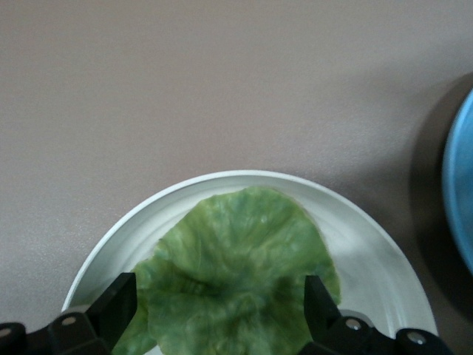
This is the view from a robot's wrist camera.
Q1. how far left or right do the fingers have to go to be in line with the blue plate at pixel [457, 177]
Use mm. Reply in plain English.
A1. Lining my fingers up with the blue plate at pixel [457, 177] takes a sideways move of 142 millimeters to the right.

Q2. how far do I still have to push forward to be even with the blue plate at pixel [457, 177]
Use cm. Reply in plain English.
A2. The along-axis distance from the fingertips to the blue plate at pixel [457, 177] works out to 1.2 centimeters.

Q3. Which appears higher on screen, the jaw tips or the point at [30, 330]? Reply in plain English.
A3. In the camera image, the jaw tips appear higher than the point at [30, 330].

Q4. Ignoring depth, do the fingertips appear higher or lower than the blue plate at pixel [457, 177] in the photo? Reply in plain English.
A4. In the photo, the fingertips appear lower than the blue plate at pixel [457, 177].

